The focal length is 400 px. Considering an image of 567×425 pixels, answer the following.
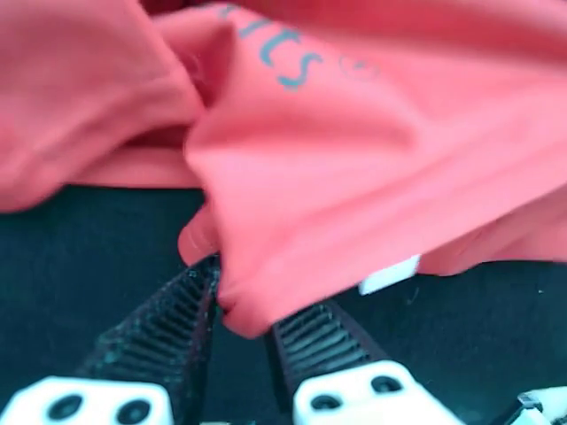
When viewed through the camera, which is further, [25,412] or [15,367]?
[15,367]

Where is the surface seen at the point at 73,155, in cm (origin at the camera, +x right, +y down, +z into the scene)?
(-7.0, -1.8, 14.2)

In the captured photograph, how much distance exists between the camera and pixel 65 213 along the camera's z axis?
165 millimetres

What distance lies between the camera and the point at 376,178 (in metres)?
0.126

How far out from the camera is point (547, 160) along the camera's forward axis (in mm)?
134

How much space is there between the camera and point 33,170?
0.140 m

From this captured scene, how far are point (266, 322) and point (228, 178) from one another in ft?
0.161

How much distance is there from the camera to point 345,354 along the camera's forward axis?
0.281 feet

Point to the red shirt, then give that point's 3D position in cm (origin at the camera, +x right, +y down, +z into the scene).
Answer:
(355, 150), at (2.7, -1.8, 13.0)

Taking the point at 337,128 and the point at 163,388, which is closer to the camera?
the point at 163,388

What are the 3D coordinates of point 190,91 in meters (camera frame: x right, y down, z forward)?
(-0.027, -0.038, 0.132)

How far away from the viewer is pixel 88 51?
0.125 metres

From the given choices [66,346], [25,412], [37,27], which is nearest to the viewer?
[25,412]

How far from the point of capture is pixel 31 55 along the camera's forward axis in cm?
12.5

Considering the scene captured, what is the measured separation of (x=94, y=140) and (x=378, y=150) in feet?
0.317

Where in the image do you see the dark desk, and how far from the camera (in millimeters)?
(88, 240), 169 millimeters

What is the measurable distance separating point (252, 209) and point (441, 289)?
0.350 ft

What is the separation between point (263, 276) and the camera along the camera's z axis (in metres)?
0.108

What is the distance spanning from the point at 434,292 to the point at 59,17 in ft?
0.577
